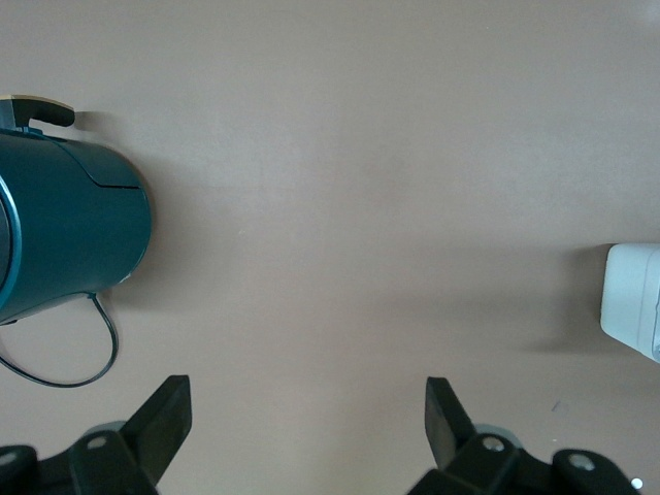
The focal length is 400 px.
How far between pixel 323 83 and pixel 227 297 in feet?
1.177

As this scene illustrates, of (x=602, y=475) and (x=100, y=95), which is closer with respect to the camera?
(x=602, y=475)

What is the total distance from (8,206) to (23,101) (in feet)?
0.711

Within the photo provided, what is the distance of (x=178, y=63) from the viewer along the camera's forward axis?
59.3 centimetres

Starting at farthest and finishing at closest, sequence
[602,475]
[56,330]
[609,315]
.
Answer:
1. [56,330]
2. [609,315]
3. [602,475]

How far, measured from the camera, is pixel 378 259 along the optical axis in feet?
2.018

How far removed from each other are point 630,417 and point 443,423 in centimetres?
69.5

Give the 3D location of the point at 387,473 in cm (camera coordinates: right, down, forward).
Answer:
(8.9, 36.7, 65.6)

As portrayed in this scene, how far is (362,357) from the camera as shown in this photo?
2.081 feet

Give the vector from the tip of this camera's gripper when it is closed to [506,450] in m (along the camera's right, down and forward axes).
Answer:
(0.054, -0.012, -0.064)

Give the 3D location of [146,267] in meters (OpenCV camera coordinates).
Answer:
(-0.296, 0.025, 0.633)

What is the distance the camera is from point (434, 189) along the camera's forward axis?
23.58 inches

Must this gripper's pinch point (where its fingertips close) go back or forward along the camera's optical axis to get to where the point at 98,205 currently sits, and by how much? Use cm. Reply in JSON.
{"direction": "forward", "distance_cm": 32.8}

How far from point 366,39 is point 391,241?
298mm

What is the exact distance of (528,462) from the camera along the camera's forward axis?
105 millimetres

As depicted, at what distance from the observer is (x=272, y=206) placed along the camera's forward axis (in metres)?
0.613

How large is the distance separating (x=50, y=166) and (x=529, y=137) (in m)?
0.625

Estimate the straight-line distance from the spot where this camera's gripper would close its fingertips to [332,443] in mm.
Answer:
551

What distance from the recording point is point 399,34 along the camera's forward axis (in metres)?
0.575

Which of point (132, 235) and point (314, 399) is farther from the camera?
point (314, 399)

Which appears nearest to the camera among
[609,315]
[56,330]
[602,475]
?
[602,475]

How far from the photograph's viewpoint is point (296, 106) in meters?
0.594

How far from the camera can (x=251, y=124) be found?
0.599m

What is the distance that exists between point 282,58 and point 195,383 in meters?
0.527

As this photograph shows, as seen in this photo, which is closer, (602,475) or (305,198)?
(602,475)

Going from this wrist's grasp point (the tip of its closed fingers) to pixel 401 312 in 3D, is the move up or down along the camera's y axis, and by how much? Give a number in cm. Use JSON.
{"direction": "down", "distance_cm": 3.3}

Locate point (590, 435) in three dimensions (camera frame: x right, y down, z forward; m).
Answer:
(0.411, 0.294, 0.633)
